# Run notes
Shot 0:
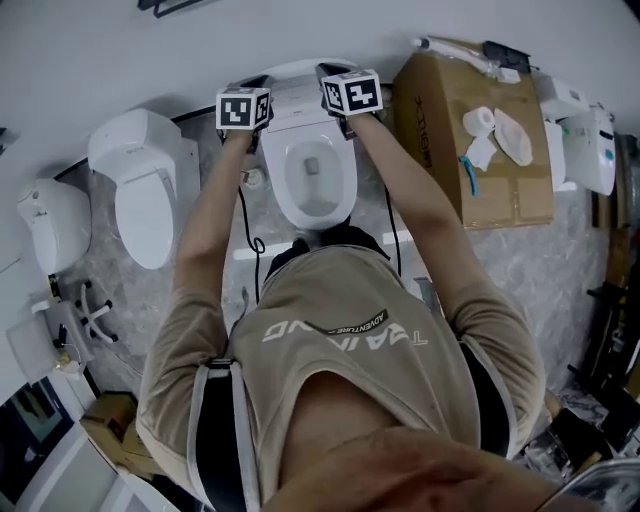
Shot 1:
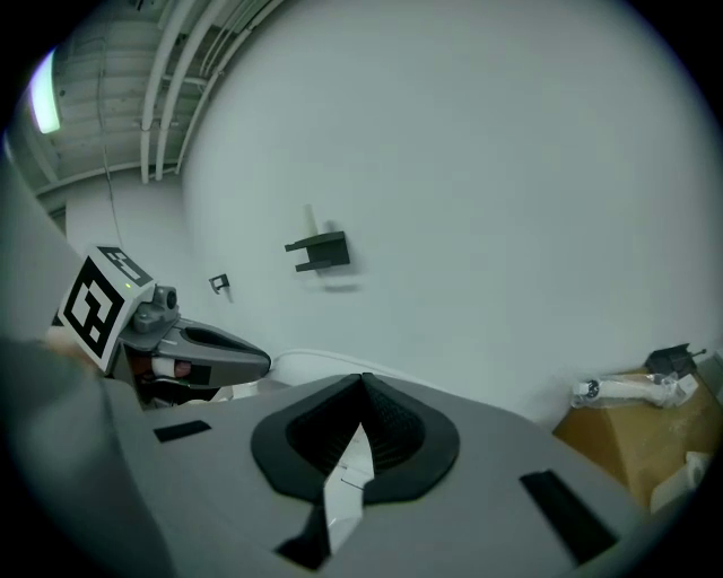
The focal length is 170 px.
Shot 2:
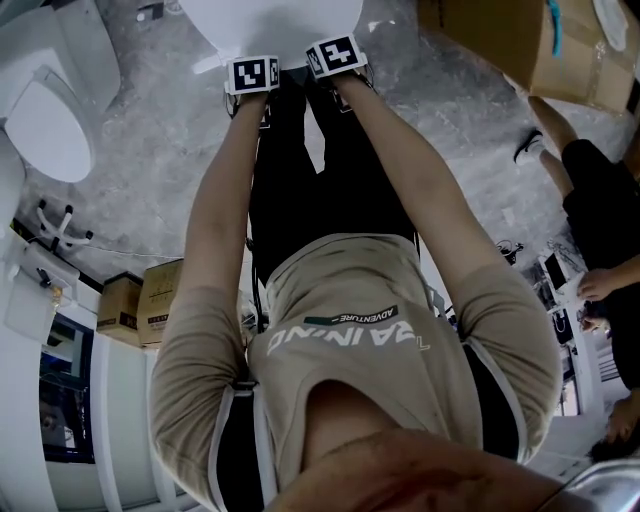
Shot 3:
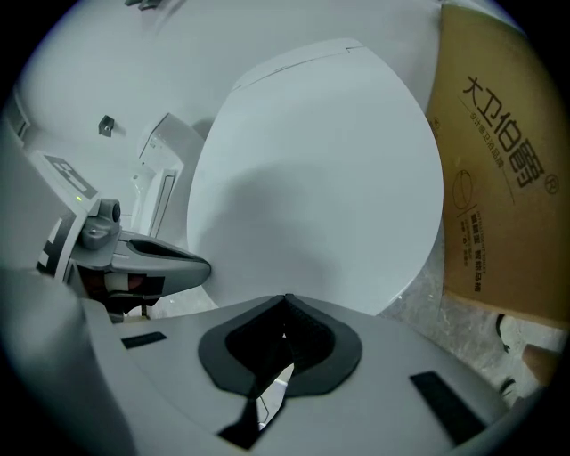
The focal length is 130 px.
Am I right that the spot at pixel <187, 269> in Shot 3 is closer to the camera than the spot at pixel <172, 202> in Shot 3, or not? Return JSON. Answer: {"answer": true}
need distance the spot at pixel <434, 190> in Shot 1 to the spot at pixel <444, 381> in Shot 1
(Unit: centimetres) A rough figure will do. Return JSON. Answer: {"answer_cm": 54}
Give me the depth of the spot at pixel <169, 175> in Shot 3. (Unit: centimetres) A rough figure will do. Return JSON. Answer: {"answer_cm": 51}
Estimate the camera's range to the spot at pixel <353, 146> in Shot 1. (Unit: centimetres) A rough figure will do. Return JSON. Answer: {"answer_cm": 37}
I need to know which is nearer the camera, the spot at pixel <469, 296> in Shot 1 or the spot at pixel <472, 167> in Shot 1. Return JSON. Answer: {"answer": "spot at pixel <472, 167> in Shot 1"}
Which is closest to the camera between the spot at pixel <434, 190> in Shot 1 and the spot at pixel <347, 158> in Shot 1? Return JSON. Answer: {"answer": "spot at pixel <434, 190> in Shot 1"}
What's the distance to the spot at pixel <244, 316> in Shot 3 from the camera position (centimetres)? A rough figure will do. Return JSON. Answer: {"answer_cm": 7}
